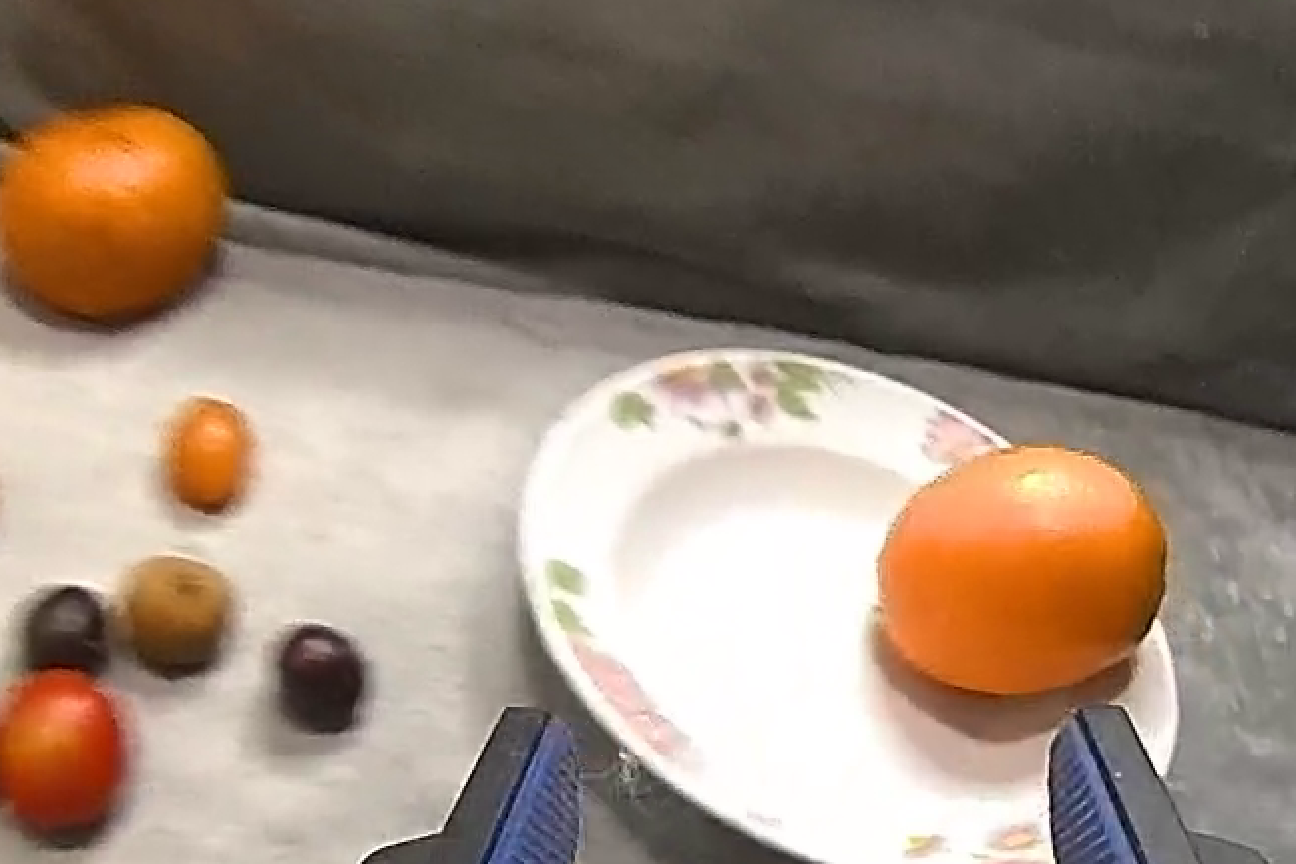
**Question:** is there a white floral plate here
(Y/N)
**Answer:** Y

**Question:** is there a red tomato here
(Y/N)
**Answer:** Y

